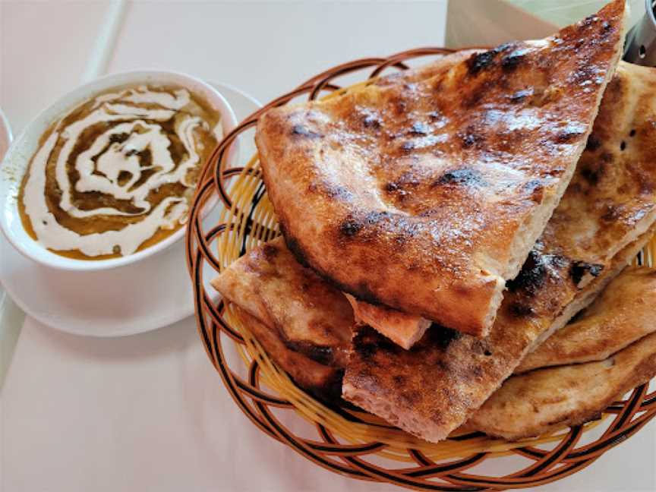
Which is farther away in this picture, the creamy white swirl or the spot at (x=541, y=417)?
creamy white swirl
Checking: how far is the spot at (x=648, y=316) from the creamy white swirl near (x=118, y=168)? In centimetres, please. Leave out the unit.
24.8
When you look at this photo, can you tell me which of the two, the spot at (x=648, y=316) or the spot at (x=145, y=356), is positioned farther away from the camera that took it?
spot at (x=145, y=356)
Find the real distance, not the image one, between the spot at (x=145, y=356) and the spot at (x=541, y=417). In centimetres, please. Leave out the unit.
17.8
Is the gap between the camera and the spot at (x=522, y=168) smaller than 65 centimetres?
Yes.
